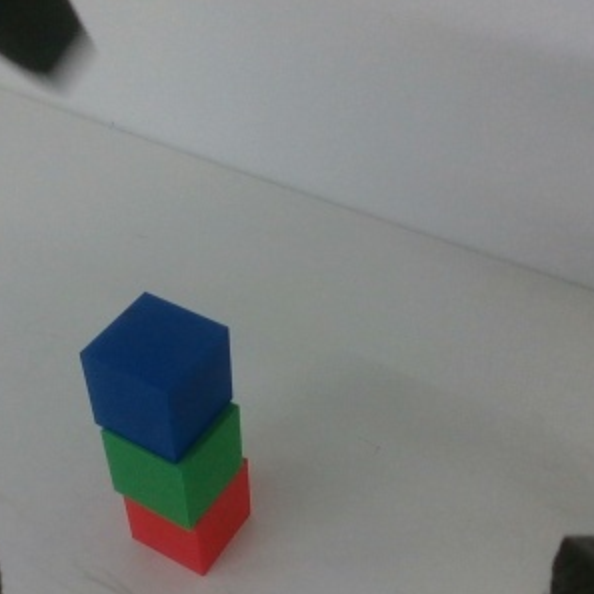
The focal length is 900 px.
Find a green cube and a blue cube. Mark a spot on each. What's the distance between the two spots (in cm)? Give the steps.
Green cube: pixel (177, 487), depth ≈ 43.9 cm
Blue cube: pixel (155, 363), depth ≈ 40.9 cm
Offset in the image plane ≈ 6.1 cm
Depth offset = 43.9 - 40.9 = 3.0 cm
Distance = sqrt(offset in the image plane^2 + depth offset^2) = sqrt(6.1^2 + 3.0^2) = 6.8 cm
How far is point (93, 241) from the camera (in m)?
0.711
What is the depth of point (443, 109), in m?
0.627
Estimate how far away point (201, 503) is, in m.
0.459
